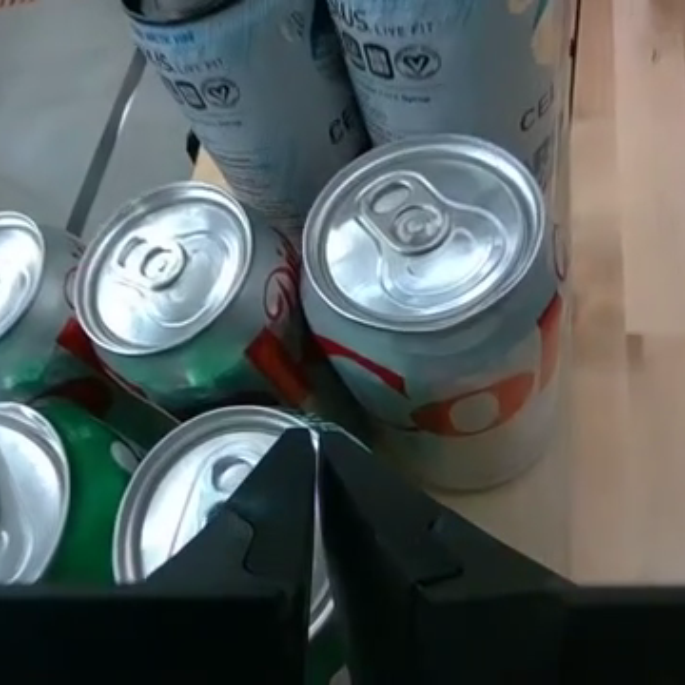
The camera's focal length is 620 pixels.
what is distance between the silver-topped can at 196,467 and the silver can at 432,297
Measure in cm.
I'd say 6.1 centimetres.
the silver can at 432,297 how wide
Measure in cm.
The silver can at 432,297: about 5.5 centimetres.
